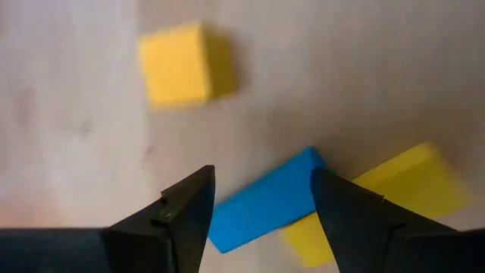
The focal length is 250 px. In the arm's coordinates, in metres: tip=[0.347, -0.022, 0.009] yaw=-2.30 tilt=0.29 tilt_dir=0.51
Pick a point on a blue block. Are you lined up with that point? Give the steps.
Blue block: pixel (264, 204)
Where the gripper would land: (269, 176)
Offset right in the picture ~ -0.001 m
Offset up in the picture ~ -0.013 m
Picture right, in the arm's axes = (cos(yaw), sin(yaw)) = (cos(-2.30), sin(-2.30)) = (-0.666, -0.746)
Picture up, in the arm's axes = (-sin(yaw), cos(yaw)) = (0.746, -0.666)
Move = offset right * picture right + offset up * picture up = -0.001 * (-0.666, -0.746) + (-0.013) * (0.746, -0.666) = (-0.009, 0.009) m
Target = tip + move = (0.347, -0.022) + (-0.009, 0.009) = (0.338, -0.013) m
Length of the move = sqrt((-0.009)**2 + 0.009**2) = 0.013 m
Lined up (within 0.02 m)? 0.013 < 0.02, so yes
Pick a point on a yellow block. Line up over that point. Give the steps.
Yellow block: pixel (394, 189)
Where the gripper would land: (269, 176)
Offset right in the picture ~ 0.051 m
Offset up in the picture ~ 0.003 m
Picture right, in the arm's axes = (cos(yaw), sin(yaw)) = (cos(-2.30), sin(-2.30)) = (-0.666, -0.746)
Picture up, in the arm's axes = (-sin(yaw), cos(yaw)) = (0.746, -0.666)
Move = offset right * picture right + offset up * picture up = 0.051 * (-0.666, -0.746) + 0.003 * (0.746, -0.666) = (-0.032, -0.040) m
Target = tip + move = (0.347, -0.022) + (-0.032, -0.040) = (0.315, -0.062) m
Length of the move = sqrt((-0.032)**2 + (-0.040)**2) = 0.051 m
Already lined up (within 0.02 m)? 0.051 >= 0.02, so no
